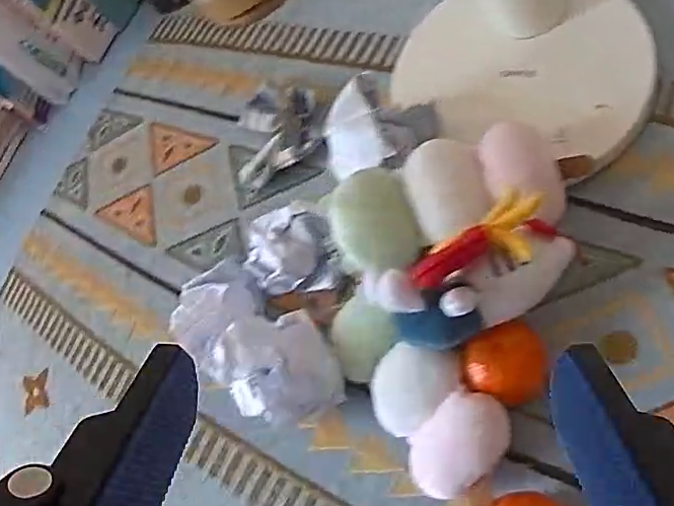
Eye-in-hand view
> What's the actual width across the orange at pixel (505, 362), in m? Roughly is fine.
A gripper closing on the orange at pixel (505, 362) needs an opening of about 0.04 meters.
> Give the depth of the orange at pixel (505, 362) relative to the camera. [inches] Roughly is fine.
The estimated depth of the orange at pixel (505, 362) from the camera is 10 inches.
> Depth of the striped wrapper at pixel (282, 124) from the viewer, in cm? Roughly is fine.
Looking through the camera, the striped wrapper at pixel (282, 124) is about 41 centimeters away.
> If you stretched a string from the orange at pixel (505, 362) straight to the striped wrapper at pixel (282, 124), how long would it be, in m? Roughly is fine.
Going straight from the orange at pixel (505, 362) to the striped wrapper at pixel (282, 124) covers 0.23 meters.
